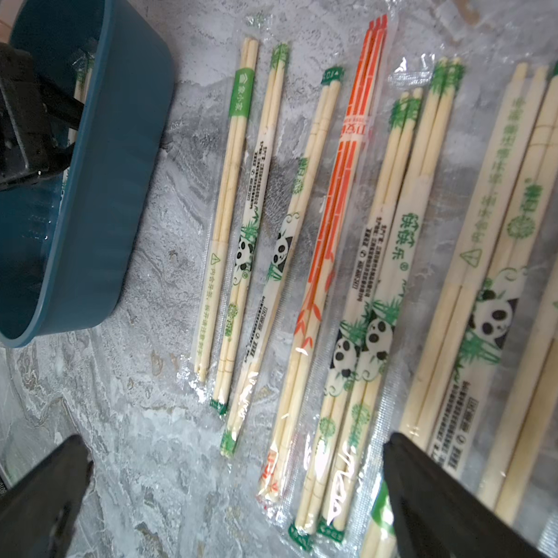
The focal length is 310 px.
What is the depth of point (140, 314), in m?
0.240
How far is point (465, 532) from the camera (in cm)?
6.7
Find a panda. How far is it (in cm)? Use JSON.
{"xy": [344, 359], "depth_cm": 14.7}
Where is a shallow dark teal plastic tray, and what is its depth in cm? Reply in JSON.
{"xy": [40, 229], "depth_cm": 31.6}
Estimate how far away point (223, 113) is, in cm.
20.7
